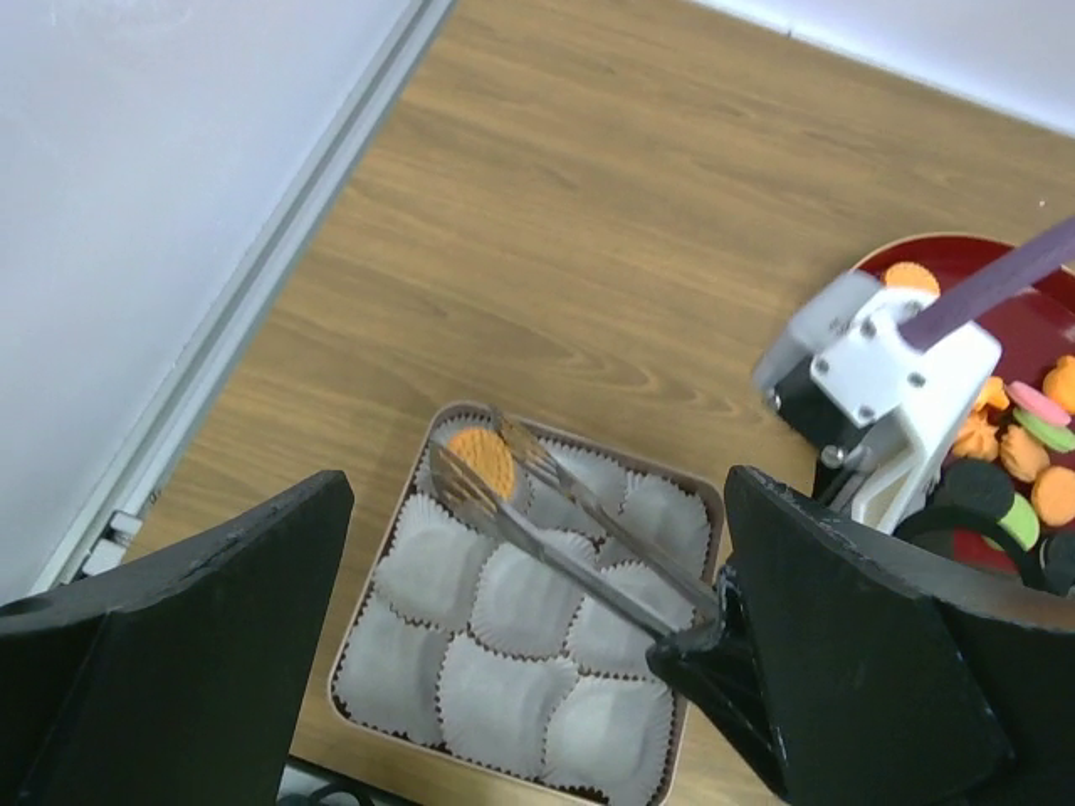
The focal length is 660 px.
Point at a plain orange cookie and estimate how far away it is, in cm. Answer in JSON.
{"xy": [904, 272], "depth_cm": 51.2}
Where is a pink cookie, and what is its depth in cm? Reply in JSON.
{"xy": [1025, 395], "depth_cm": 47.1}
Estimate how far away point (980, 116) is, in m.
0.613
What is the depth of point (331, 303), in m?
0.457
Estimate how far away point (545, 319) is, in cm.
47.2
